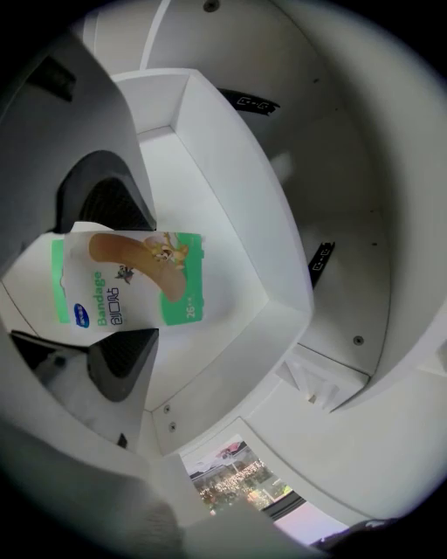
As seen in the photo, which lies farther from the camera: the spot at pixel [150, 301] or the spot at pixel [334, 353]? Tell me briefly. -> Probably the spot at pixel [334, 353].
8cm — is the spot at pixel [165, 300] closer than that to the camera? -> No
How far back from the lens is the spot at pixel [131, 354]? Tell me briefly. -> 6.9cm, roughly.
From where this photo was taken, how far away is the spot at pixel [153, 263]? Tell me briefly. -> Roughly 9.9cm.
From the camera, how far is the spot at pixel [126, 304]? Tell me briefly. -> Somewhere near 9.3cm.
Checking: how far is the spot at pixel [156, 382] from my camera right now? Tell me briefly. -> Somewhere near 15.0cm.
